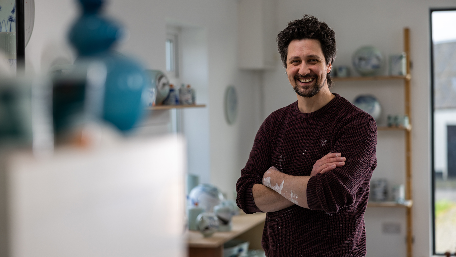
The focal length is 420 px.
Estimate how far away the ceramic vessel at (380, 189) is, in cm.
401.6
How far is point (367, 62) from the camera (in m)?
4.03
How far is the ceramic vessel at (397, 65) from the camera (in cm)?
393.4
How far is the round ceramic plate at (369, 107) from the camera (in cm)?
405.1
